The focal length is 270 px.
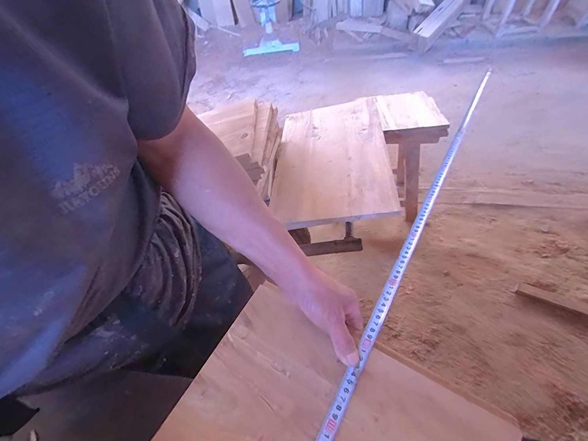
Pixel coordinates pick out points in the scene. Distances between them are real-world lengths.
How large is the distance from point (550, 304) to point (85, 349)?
60.37 inches

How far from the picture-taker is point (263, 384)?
334 millimetres

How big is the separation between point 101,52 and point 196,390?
36.2 centimetres

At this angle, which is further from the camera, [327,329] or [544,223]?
[544,223]

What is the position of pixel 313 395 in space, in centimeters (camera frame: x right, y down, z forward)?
(2.2, 20.8, 32.2)

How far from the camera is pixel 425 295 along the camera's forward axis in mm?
1177

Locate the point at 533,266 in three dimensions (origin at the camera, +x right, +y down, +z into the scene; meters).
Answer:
(1.107, 0.211, 1.250)

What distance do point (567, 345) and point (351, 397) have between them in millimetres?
1228

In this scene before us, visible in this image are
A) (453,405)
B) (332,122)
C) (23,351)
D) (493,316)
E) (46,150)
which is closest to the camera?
(46,150)

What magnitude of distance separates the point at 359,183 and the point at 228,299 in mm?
386

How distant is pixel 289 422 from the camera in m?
0.31

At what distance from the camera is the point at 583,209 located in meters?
1.43

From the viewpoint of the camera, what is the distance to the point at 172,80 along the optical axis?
253mm

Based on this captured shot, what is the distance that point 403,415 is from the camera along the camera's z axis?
0.991ft

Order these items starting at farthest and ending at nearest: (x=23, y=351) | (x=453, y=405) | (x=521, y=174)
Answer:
1. (x=521, y=174)
2. (x=453, y=405)
3. (x=23, y=351)

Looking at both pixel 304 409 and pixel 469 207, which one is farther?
pixel 469 207

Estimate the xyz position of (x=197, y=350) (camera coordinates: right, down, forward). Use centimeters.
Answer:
(-17.4, 23.5, 48.9)

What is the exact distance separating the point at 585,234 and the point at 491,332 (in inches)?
31.24

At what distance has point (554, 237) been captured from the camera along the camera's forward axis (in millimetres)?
1331

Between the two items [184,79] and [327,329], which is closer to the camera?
[184,79]

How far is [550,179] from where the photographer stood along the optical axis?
1.66 meters

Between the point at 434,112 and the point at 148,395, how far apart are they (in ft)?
4.34

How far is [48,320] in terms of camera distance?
21.3 centimetres
